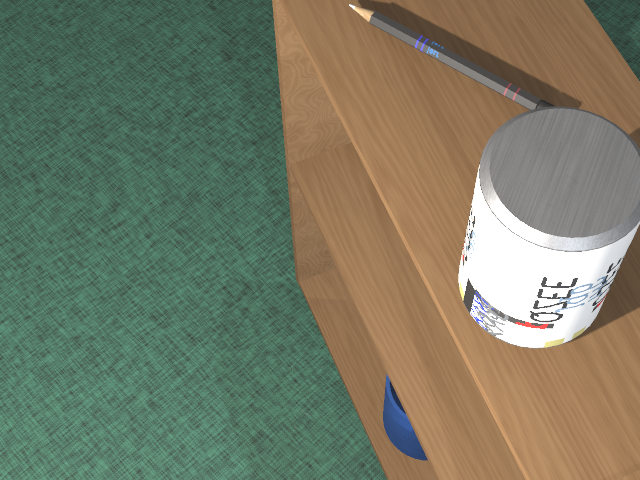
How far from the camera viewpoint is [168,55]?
1.16 m

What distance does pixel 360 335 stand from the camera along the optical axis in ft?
3.27

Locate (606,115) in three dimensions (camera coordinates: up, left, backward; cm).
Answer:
(7.0, -16.1, -62.6)

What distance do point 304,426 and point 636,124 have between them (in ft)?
1.48

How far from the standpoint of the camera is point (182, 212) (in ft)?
3.51

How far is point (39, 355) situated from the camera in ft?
3.28

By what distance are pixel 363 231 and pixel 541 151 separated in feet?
1.13

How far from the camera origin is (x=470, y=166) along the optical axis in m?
0.61

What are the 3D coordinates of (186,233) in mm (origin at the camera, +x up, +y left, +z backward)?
(6, 127, -1059)

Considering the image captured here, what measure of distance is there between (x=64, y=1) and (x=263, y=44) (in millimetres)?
226

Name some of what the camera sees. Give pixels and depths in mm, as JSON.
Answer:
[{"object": "pencil", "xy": [452, 59], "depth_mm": 637}]

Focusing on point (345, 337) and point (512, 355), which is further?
point (345, 337)

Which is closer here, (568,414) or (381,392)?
(568,414)

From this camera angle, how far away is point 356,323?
1.00 meters

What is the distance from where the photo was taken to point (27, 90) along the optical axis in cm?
114.5

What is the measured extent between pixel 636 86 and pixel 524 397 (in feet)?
0.67

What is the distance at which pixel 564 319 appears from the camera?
526mm

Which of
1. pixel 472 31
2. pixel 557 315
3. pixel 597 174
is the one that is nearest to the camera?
pixel 597 174
